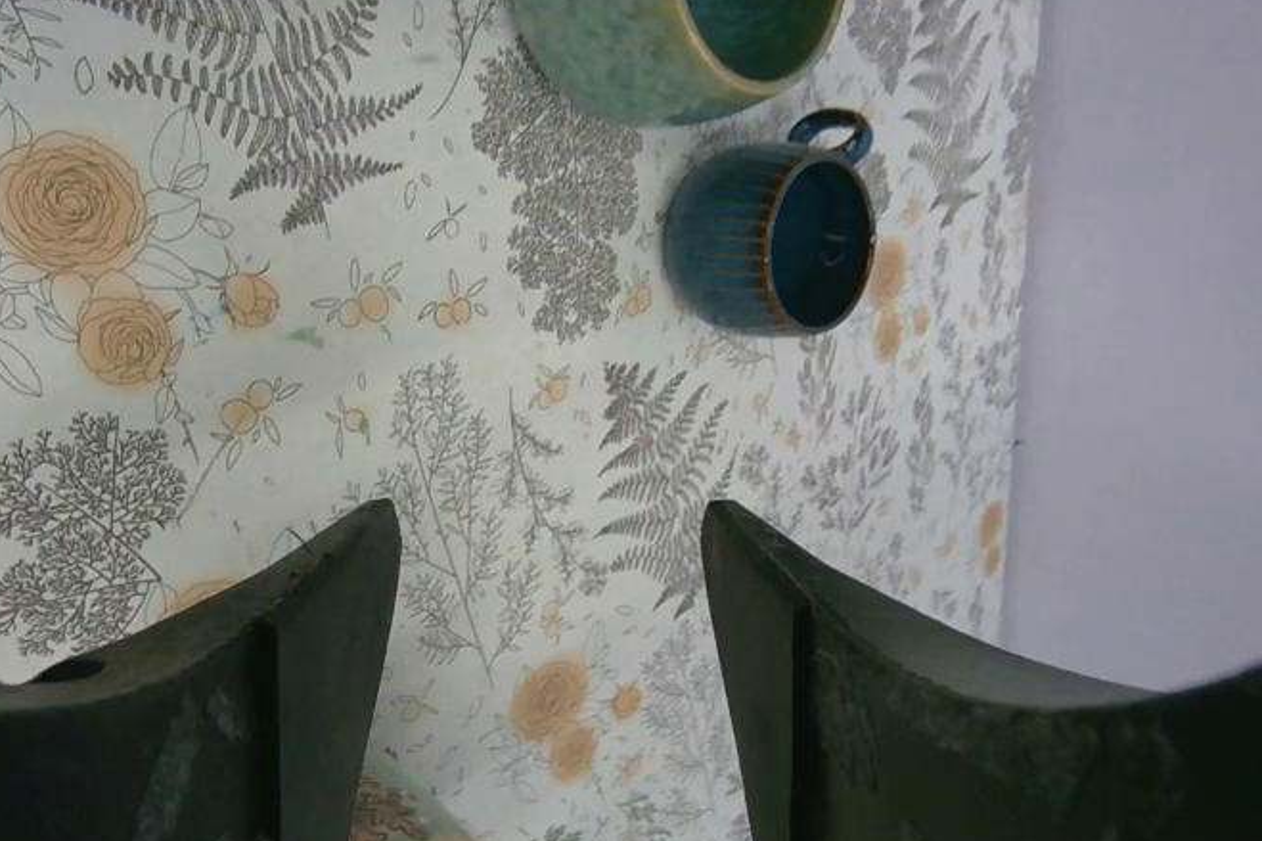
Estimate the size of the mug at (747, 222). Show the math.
True span ≈ 9.4 cm
Opposite edges: (665, 222), (874, 222)
Apparent span = 874 - 665 = 209 px
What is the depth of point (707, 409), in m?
0.42
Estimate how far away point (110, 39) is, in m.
0.23
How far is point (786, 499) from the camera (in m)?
0.48
